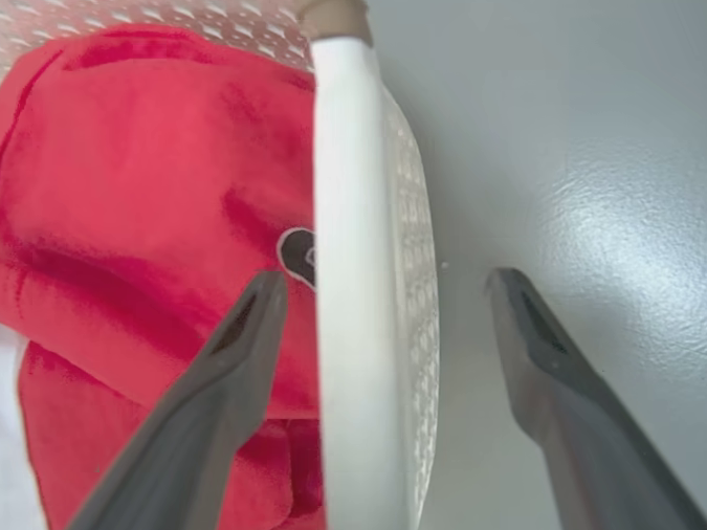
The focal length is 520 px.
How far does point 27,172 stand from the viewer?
150mm

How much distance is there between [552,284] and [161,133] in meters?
0.147

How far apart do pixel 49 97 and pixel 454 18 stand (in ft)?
0.490

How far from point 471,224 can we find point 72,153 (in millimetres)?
141

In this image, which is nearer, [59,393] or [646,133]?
[59,393]

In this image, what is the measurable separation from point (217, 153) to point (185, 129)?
0.011 m

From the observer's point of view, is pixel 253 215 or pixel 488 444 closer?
pixel 253 215

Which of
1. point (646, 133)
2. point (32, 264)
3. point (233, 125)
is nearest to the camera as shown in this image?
point (233, 125)

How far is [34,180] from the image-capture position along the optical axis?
5.87 inches

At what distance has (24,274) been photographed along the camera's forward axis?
150 mm

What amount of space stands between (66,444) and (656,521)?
15.6 centimetres

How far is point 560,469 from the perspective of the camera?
0.074 metres

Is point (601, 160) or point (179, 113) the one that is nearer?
point (179, 113)

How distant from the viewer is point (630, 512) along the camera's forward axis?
6.2 centimetres

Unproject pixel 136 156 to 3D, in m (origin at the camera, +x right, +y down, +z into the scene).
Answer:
(-0.057, -0.028, 0.134)

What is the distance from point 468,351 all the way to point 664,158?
103 mm

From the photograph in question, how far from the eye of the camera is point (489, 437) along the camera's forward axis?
21.0 centimetres

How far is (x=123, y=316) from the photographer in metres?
0.144

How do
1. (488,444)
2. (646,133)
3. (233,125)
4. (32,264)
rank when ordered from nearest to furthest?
(233,125), (32,264), (646,133), (488,444)

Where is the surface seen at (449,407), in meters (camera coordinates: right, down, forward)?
(0.040, 0.059, 0.213)

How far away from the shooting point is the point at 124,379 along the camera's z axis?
143 mm

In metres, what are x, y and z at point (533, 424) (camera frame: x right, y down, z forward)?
(0.029, 0.026, 0.084)

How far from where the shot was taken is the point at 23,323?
151 millimetres
